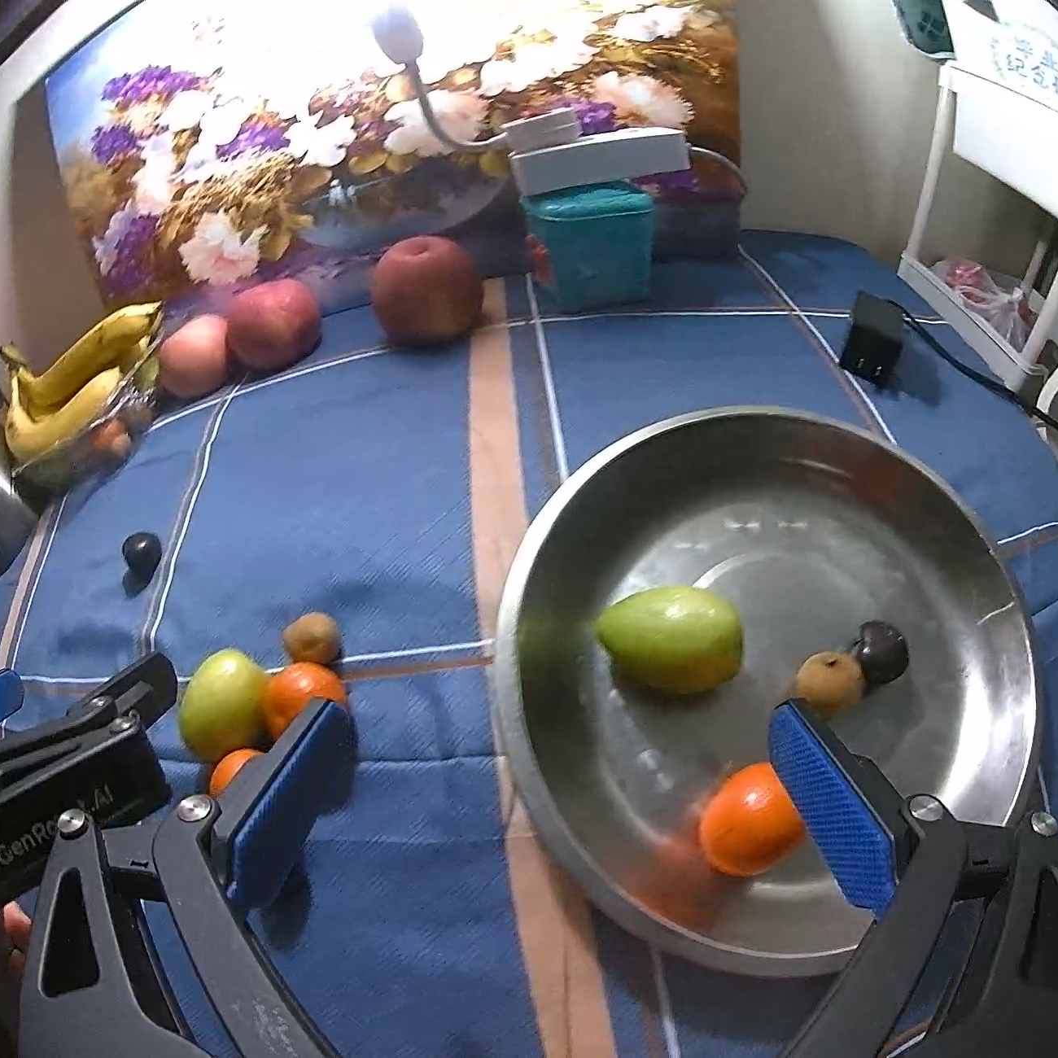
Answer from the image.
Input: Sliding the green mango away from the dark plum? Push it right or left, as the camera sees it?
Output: Left
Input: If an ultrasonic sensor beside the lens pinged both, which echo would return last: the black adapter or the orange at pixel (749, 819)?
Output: The black adapter
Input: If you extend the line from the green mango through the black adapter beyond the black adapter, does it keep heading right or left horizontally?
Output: Right
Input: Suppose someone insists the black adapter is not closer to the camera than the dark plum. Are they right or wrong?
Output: Right
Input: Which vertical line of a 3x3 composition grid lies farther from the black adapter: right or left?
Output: Left
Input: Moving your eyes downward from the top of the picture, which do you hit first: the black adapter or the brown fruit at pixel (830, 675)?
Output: The black adapter
